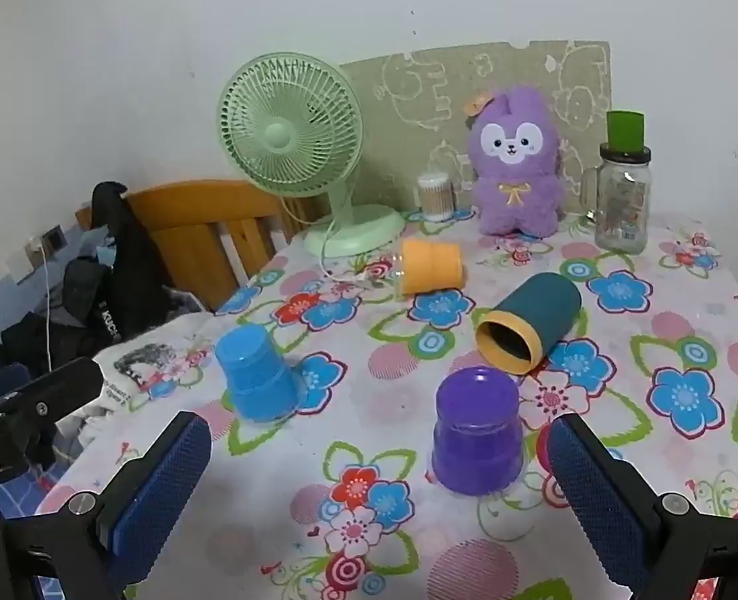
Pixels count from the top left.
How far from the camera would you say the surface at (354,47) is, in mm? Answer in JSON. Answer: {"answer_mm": 597}
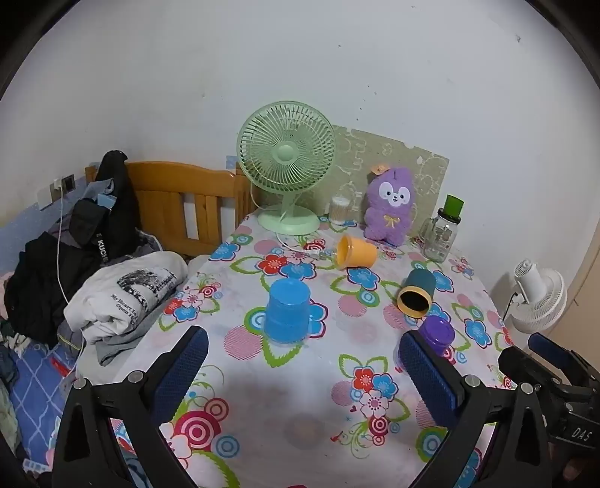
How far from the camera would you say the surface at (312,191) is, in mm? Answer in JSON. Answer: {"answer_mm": 701}
